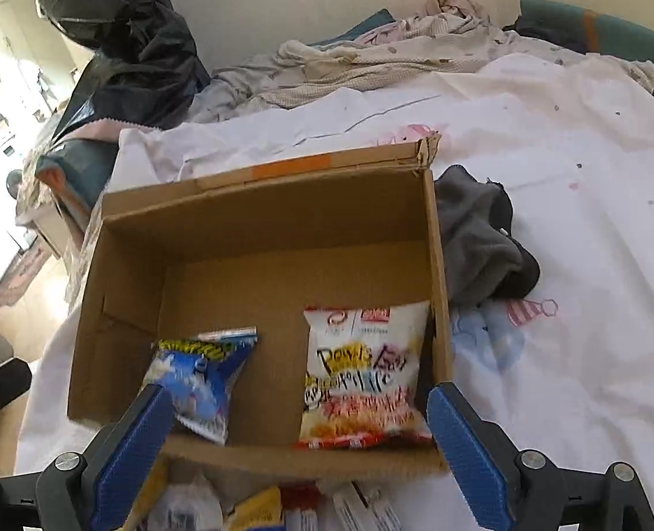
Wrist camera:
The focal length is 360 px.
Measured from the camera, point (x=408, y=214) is 267 mm away.
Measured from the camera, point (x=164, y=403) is 98 mm away.
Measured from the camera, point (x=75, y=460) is 59 mm away.
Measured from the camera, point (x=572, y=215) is 330 mm away.
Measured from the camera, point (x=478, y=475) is 71 mm away.
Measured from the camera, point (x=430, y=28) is 847 mm away.
